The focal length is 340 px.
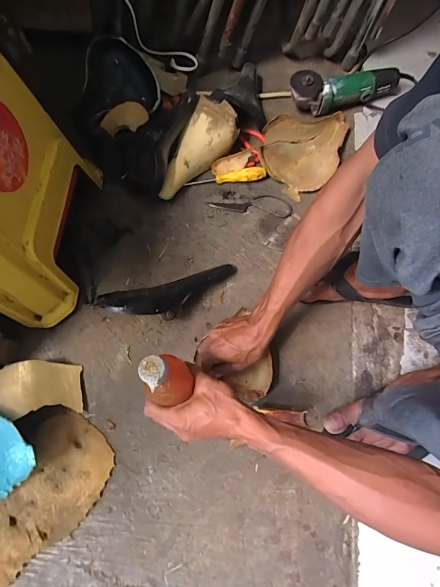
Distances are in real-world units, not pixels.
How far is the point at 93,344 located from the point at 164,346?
0.433 ft

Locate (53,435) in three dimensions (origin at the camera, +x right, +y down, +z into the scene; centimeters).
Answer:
(-27.7, 23.6, 56.9)

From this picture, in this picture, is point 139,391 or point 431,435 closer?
point 431,435

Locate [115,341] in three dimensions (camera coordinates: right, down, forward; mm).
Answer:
(-196, 89, 636)

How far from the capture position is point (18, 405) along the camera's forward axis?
52.6 centimetres

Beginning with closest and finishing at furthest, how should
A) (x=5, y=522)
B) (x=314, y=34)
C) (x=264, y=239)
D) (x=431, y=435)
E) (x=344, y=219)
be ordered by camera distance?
(x=431, y=435), (x=344, y=219), (x=5, y=522), (x=264, y=239), (x=314, y=34)

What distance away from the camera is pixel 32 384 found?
547mm

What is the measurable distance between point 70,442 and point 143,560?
21.4 cm

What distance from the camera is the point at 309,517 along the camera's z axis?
1.775 ft

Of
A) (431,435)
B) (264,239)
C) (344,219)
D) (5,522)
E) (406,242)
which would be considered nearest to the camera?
(406,242)

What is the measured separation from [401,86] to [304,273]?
0.677m

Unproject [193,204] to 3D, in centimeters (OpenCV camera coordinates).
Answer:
(-5.8, -19.1, 73.6)

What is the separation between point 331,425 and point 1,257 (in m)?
0.571

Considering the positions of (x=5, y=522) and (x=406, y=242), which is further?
(x=5, y=522)

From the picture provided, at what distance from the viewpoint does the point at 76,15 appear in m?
0.822

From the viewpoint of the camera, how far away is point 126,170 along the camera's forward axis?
735 mm

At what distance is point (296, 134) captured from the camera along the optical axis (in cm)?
77.5

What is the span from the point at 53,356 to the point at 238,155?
1.822ft

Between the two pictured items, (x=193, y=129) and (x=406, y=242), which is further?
(x=193, y=129)

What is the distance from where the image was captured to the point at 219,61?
858mm

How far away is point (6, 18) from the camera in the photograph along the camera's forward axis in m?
0.763

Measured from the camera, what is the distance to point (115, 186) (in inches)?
29.42

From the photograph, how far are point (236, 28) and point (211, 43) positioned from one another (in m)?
0.065
